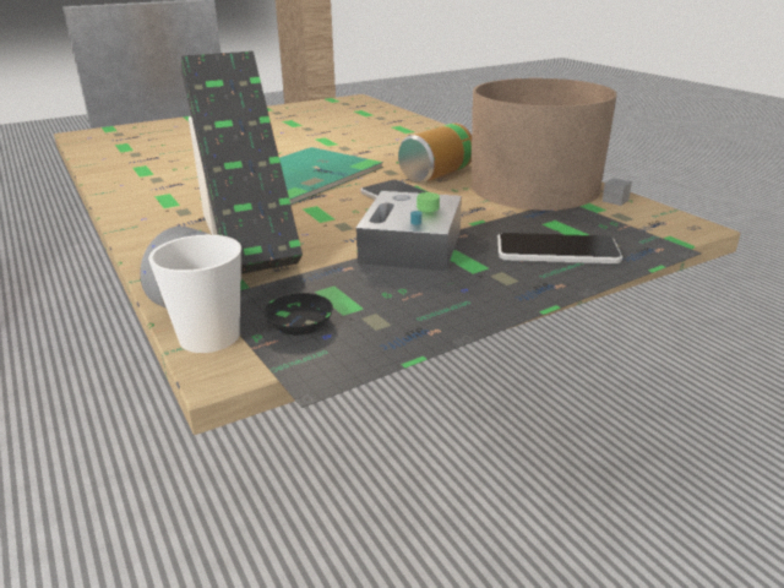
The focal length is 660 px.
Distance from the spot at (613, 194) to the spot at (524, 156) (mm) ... 147
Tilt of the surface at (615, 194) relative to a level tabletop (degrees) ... 89
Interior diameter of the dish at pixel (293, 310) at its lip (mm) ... 65
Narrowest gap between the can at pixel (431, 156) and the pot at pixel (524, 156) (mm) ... 17
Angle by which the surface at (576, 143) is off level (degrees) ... 88
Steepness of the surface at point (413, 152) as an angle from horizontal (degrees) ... 90
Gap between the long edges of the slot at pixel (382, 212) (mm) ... 20
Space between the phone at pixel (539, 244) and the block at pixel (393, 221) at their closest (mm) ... 50
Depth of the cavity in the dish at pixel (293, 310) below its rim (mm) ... 12
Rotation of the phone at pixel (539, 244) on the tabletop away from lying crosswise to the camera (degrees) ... 6
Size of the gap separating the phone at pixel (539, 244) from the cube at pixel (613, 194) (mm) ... 136
